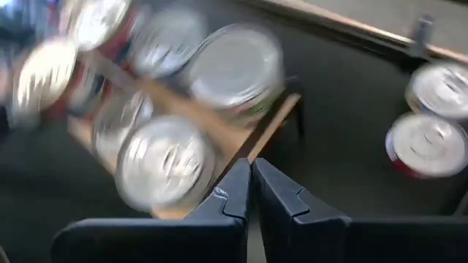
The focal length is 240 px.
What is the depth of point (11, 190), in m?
0.513
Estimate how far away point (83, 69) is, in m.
0.256
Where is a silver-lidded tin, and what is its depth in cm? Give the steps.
Pixel: (426, 141)
Opposite edges: (426, 115), (426, 178)
Size in the image = 178 - 115 = 63 px
Physical size ~ 8.7 cm
Depth = focal length * physical size / size in the image = 240 * 8.7 / 63 = 33.1 cm
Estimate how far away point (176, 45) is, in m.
0.237
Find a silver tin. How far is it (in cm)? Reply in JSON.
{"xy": [437, 88], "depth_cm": 33.3}
